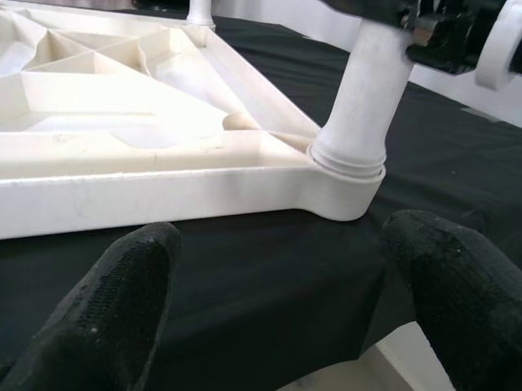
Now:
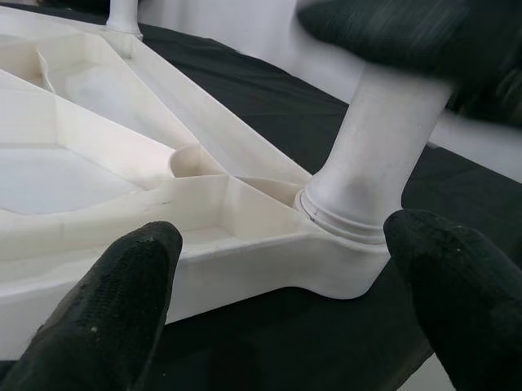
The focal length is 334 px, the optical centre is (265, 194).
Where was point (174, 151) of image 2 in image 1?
[227, 114]
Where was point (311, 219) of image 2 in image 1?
[314, 160]
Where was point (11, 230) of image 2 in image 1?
[129, 155]
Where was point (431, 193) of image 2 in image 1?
[459, 162]
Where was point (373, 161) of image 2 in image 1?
[357, 117]
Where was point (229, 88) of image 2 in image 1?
[286, 70]
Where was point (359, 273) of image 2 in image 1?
[347, 200]
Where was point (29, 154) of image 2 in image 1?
[133, 119]
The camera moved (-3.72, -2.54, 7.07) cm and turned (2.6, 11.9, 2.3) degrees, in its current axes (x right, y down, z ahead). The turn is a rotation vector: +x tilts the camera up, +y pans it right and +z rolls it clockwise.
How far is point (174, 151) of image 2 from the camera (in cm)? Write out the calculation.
Match in image 1: (227, 114)
Lens distortion: small
Corrected for the turn = (227, 114) rotated by (-2.6, -11.9, -2.3) degrees = (152, 130)
Disparity in x = 152 - 174 = -22 px
Pixels from centre = 152 - 265 = -113 px
Depth = (focal length · move right - pixels from centre · move ahead) / disparity = (334 · (-3.72) - (-113) · 7.07) / (-22) = (-1242.48 - (-798.91)) / (-22) = -443.57 / (-22) = 20.2 cm
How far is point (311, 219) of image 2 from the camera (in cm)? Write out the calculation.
Match in image 1: (314, 160)
Lens distortion: small
Corrected for the turn = (314, 160) rotated by (-2.6, -11.9, -2.3) degrees = (243, 175)
Disparity in x = 243 - 311 = -68 px
Pixels from centre = 243 - 265 = -22 px
Depth = (focal length · move right - pixels from centre · move ahead) / disparity = (334 · (-3.72) - (-22) · 7.07) / (-68) = (-1242.48 - (-155.54)) / (-68) = -1086.94 / (-68) = 16.0 cm
